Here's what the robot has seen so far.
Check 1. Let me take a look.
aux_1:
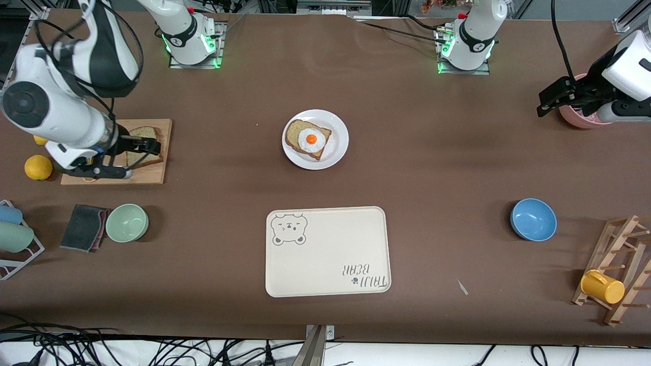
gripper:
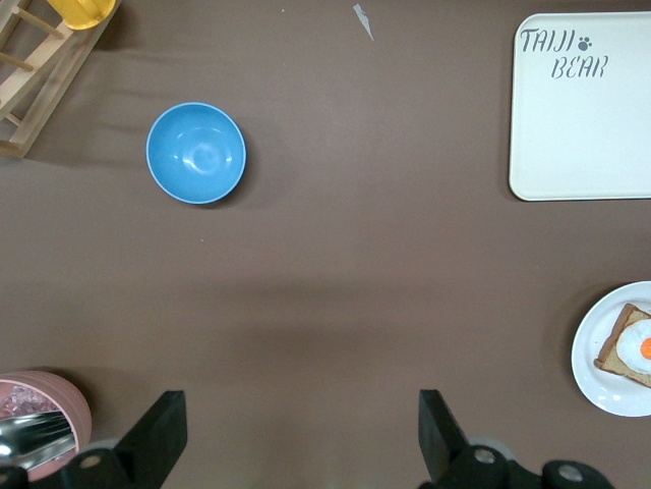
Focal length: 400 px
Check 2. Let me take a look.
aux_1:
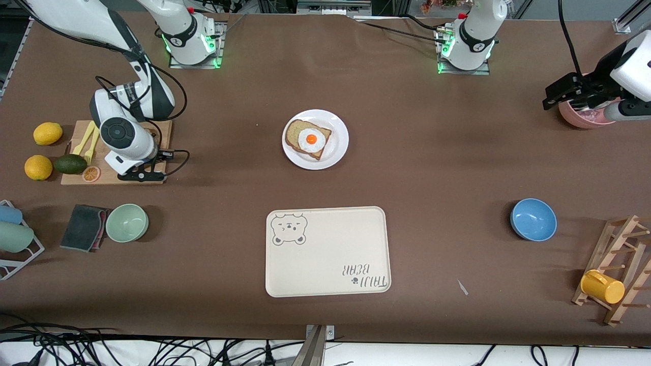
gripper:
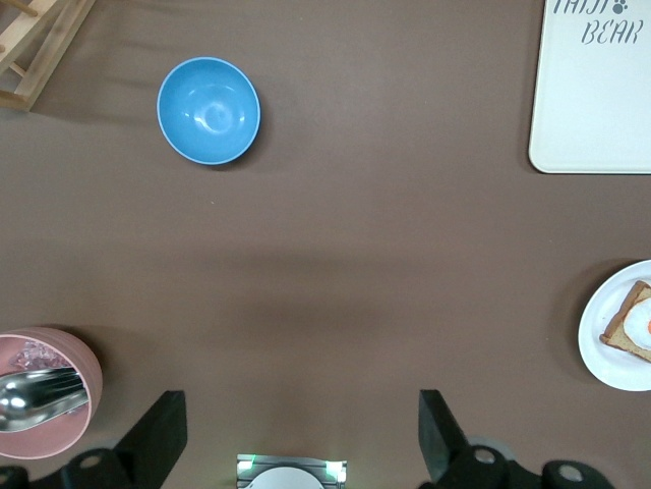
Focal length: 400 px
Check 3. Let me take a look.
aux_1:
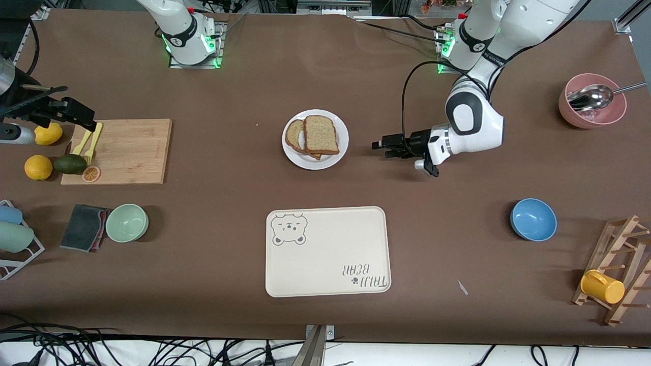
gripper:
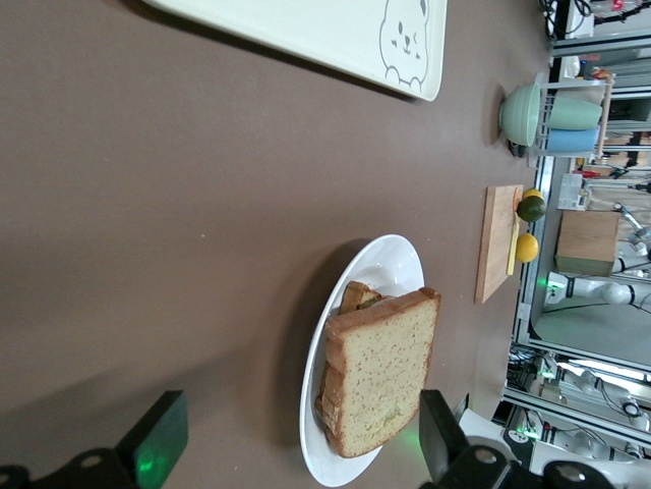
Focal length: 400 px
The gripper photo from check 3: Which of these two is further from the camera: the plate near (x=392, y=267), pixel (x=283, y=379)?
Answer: The plate near (x=392, y=267) is deeper.
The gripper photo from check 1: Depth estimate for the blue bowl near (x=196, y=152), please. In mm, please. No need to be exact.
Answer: Approximately 566 mm.
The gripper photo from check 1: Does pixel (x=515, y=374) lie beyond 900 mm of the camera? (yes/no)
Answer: No.
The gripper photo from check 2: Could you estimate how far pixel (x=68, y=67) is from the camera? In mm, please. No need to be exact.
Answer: 545 mm from the camera.
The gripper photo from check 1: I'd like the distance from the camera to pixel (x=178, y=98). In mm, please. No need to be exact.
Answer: Roughly 569 mm from the viewpoint.
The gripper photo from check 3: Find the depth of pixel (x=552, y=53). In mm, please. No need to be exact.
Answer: It's about 1225 mm away.
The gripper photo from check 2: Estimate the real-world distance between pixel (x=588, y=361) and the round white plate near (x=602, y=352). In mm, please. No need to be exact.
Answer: I get 35 mm.
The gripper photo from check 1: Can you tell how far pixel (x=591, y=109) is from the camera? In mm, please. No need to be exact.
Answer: I'd estimate 584 mm.
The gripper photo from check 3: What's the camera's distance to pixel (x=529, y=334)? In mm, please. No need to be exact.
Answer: Somewhere near 1996 mm.
